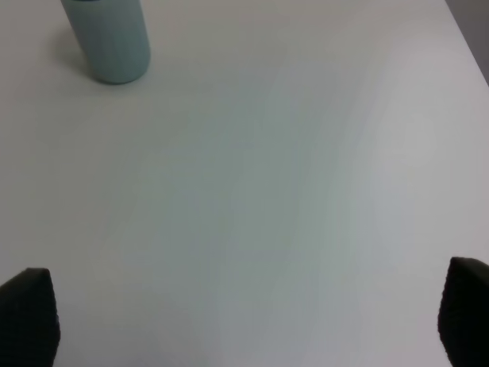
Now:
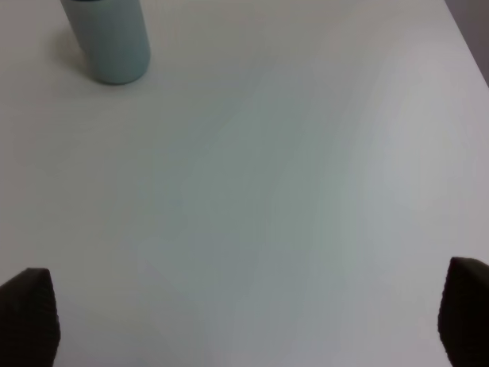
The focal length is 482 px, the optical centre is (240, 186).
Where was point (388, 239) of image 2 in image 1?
[389, 239]
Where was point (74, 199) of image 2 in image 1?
[74, 199]
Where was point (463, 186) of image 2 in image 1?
[464, 185]
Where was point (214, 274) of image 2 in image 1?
[214, 274]
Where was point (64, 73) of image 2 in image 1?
[64, 73]
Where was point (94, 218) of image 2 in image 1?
[93, 218]
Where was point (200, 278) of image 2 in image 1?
[200, 278]
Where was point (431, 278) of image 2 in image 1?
[432, 278]
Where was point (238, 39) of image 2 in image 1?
[238, 38]
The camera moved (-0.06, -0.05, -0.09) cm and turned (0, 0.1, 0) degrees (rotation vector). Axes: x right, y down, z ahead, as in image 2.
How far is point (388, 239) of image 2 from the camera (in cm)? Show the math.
Match in image 1: (389, 239)
Lens distortion: small
Without the rotation = (389, 239) rotated by (0, -0.1, 0) degrees = (388, 239)
Shift in x = 388 - 388 = 0 px, too small to triangulate
Estimated depth: about 39.0 cm
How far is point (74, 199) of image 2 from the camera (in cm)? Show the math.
Match in image 1: (74, 199)
Lens distortion: small
Without the rotation = (74, 199) rotated by (0, -0.1, 0) degrees = (73, 199)
Shift in x = 73 - 74 = -1 px, too small to triangulate
Estimated depth: about 40.4 cm
